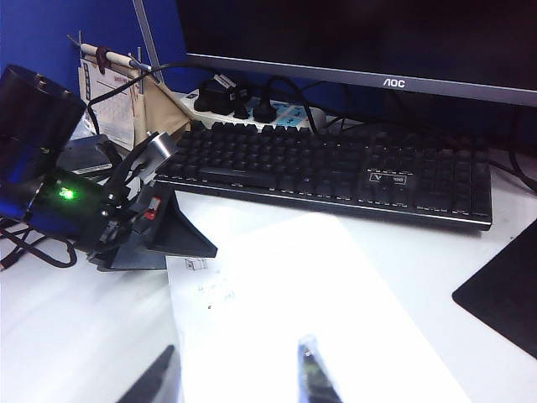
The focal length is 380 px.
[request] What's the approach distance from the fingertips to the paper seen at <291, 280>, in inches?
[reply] 9.3
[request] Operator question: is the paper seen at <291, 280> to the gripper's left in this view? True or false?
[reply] false
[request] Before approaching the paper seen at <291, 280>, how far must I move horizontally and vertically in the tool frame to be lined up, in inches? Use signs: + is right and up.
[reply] 0.9, -7.9
